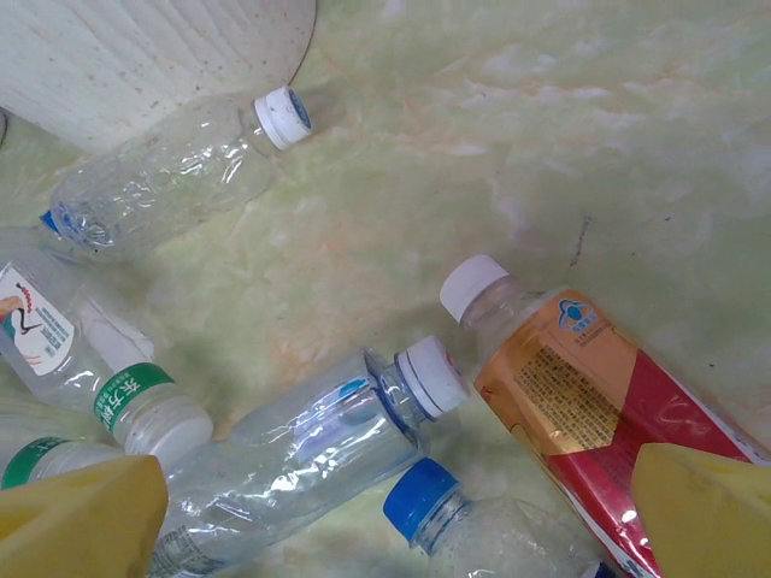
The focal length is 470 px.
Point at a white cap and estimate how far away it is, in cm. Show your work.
Location: (477, 271)
Edges: (445, 307), (493, 260)
Span in pixels = √((493 - 445)² + (307 - 260)²) = 67 px
Actual span ≈ 2.9 cm
Depth = focal length × actual span / span in pixels = 470 × 2.9 / 67 = 20.3 cm
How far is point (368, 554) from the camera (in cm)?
21.7
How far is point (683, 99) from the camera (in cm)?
23.0
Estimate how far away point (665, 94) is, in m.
0.234
